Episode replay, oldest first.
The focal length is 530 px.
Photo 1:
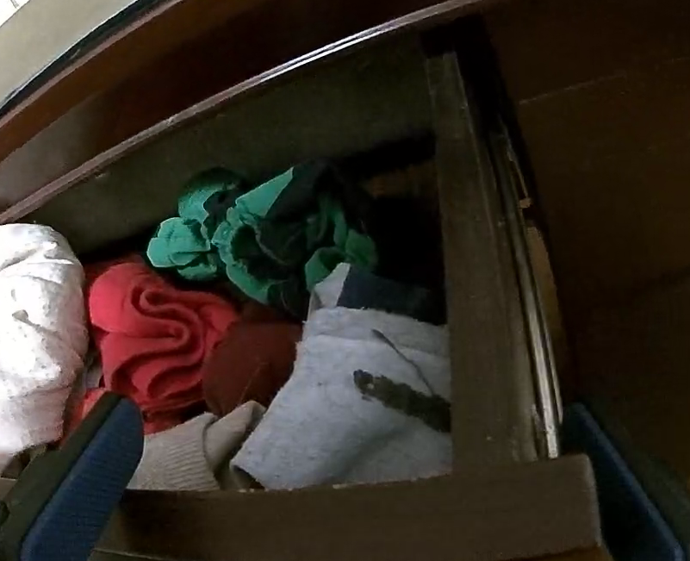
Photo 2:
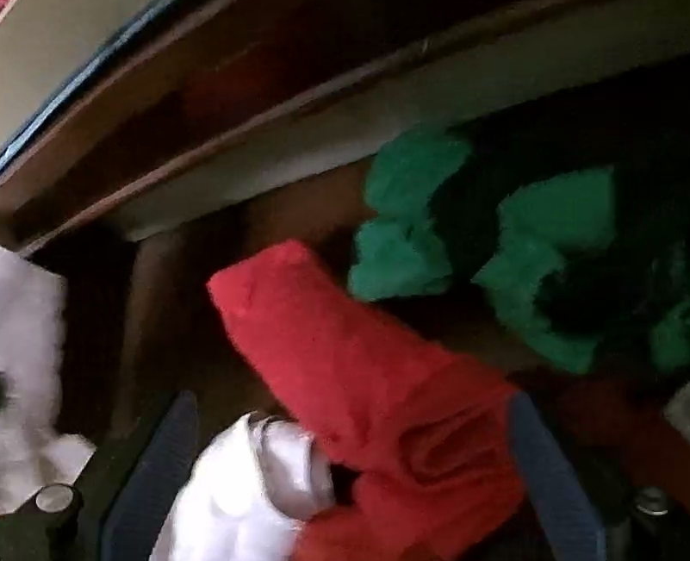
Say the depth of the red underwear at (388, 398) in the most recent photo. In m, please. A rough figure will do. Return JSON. {"answer_m": 0.16}
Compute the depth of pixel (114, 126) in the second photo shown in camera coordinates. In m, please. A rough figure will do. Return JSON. {"answer_m": 0.15}
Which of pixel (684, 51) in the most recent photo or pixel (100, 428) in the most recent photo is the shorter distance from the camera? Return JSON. {"answer": "pixel (684, 51) in the most recent photo"}
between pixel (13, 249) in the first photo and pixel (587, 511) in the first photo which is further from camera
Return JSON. {"answer": "pixel (13, 249) in the first photo"}
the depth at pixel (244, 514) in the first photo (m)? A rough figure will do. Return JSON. {"answer_m": 0.09}
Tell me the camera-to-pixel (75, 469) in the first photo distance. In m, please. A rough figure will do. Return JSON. {"answer_m": 0.08}
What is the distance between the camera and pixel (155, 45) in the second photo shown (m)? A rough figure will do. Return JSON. {"answer_m": 0.12}
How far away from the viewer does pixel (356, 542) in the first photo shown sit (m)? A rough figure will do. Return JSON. {"answer_m": 0.08}
